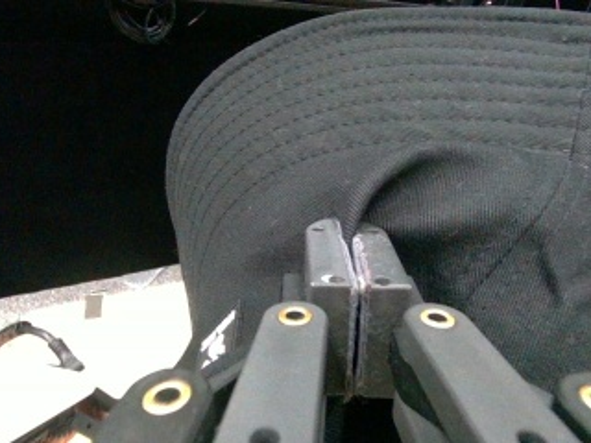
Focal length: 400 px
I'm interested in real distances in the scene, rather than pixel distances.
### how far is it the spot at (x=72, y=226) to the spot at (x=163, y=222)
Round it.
24 centimetres.

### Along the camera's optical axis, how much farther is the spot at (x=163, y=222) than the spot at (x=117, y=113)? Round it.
22 centimetres.

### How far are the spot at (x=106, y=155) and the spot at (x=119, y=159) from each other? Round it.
3 centimetres.

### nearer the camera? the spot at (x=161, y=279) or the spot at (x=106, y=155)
The spot at (x=106, y=155).

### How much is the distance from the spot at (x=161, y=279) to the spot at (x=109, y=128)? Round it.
50 centimetres.

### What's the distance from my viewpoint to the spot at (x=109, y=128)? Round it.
102 centimetres.

